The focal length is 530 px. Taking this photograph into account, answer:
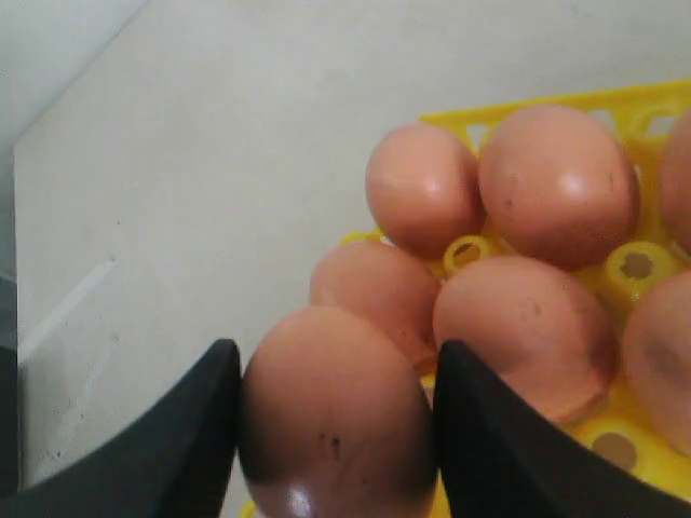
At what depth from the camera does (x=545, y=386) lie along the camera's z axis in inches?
5.07

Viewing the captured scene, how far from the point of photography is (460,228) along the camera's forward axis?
0.591ft

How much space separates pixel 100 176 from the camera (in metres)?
0.489

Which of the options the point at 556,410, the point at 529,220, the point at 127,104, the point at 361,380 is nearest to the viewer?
the point at 361,380

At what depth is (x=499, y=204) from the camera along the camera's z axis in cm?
15.8

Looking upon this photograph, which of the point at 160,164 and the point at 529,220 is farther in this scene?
the point at 160,164

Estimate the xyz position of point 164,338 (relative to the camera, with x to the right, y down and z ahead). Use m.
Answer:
(-0.108, 0.061, 0.321)

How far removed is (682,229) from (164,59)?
1.720ft

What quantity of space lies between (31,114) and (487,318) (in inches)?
28.36

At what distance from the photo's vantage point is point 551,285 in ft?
0.439

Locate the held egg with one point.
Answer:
[556, 183]

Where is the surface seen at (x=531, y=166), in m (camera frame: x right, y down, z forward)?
(0.052, -0.019, 0.149)

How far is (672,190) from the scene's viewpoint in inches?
5.36

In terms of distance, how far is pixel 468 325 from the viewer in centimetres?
13.4

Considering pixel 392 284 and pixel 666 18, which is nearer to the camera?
pixel 392 284

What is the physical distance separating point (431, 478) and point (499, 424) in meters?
0.028

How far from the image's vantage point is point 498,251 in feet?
0.555

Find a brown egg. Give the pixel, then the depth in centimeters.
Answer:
[337,410], 9.7 centimeters

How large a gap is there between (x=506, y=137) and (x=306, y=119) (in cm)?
21.7
